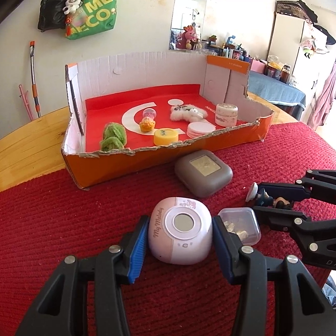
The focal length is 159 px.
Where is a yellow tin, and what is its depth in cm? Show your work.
Position in the image: (166, 136)
Endpoints: (153, 137), (178, 136)
Apparent size = √((178 − 153)² + (137 − 136)²) = 25 px
Physical size ≈ 2.9 cm
Depth = focal length × physical size ÷ apparent size = 159 × 2.9 ÷ 25 = 18.4 cm
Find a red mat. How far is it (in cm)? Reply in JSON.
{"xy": [51, 220], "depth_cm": 11.0}
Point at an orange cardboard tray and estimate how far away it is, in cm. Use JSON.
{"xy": [146, 158], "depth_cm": 13.5}
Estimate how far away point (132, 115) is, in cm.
24.6
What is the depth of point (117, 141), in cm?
15.1
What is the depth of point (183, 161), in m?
0.152
